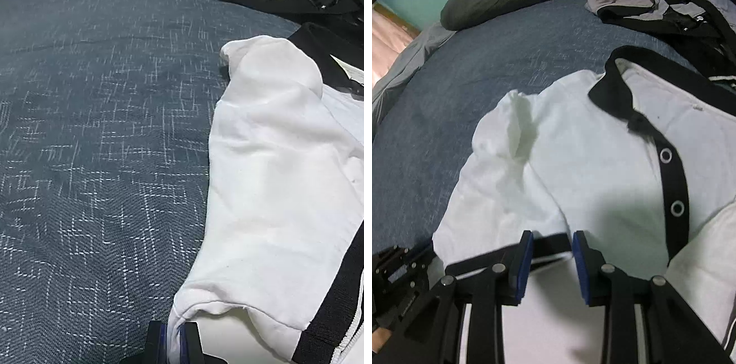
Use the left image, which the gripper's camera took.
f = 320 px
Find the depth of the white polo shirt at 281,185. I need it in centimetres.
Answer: 16.4cm
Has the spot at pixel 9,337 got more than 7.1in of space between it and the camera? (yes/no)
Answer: no
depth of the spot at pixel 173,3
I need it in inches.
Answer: 16.8in
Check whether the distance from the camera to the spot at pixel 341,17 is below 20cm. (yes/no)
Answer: no
